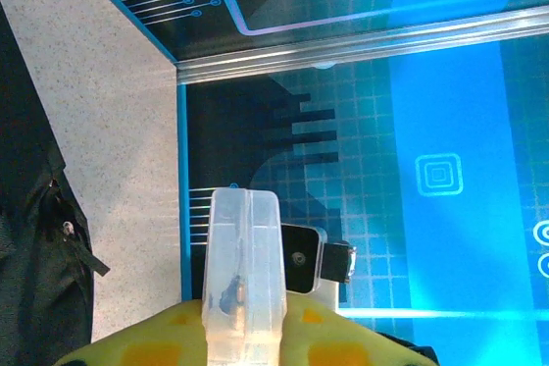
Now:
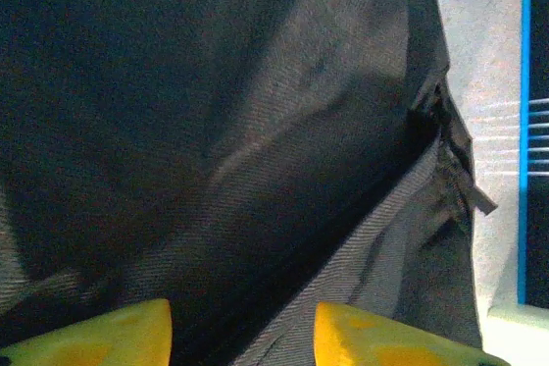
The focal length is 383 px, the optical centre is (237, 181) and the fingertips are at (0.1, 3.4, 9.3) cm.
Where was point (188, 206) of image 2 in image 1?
out of view
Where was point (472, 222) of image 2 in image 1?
[91, 282]
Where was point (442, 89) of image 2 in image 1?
[60, 182]
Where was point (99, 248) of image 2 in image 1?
out of view
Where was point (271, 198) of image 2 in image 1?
out of view
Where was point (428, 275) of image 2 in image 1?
[52, 327]
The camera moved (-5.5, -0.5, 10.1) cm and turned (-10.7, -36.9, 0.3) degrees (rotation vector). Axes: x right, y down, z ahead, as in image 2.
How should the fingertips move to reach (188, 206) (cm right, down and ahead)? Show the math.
Same point in image 1: out of view, so can't triangulate
Depth by eye: about 9.6 cm
Right of the camera = (x - centre x) * depth / focal length = (188 - 237) * 9.6 / 383 = -1.2 cm
Down from the camera = (y - centre y) * depth / focal length = (206 - 181) * 9.6 / 383 = 0.6 cm
Offset = (right, down, depth) - fingertips = (-1.2, 0.6, 9.6) - (0.1, 3.4, 9.3) = (-1.3, -2.8, 0.3) cm
Is that point where the fingertips would close? no
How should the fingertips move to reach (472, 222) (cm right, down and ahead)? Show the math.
Same point in image 1: (91, 282)
Lens distortion: small
With the camera's turn undone = (91, 282) rotated by (10.7, 36.9, -0.3) degrees = (349, 204)
Shift in x = 349 - 472 = -123 px
Pixels from centre = 349 - 237 = 112 px
Depth = (focal length * move right - pixels from centre * move ahead) / shift = (383 * (-5.5) - 112 * 10.1) / (-123) = (-2106.5 - 1131.2) / (-123) = -3237.7 / (-123) = 26.3 cm
Right of the camera: about 16.3 cm
Down from the camera: about 2.8 cm
Offset = (right, down, depth) - fingertips = (16.3, 2.8, 26.3) - (0.1, 3.4, 9.3) = (16.2, -0.6, 17.0) cm
Is that point where the fingertips would close? no
